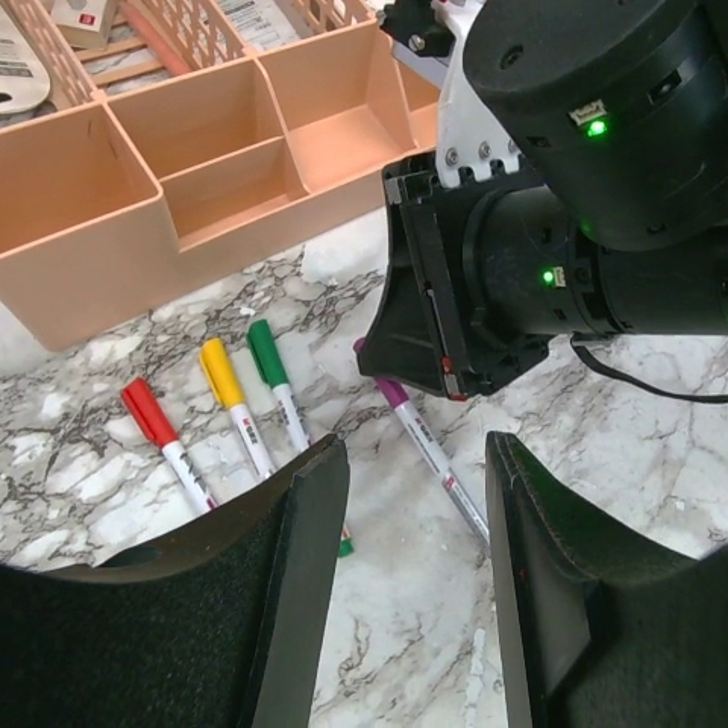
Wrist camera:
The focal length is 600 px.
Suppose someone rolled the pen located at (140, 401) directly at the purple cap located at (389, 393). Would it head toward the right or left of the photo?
right
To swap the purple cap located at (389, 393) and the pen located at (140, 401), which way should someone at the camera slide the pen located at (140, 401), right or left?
right
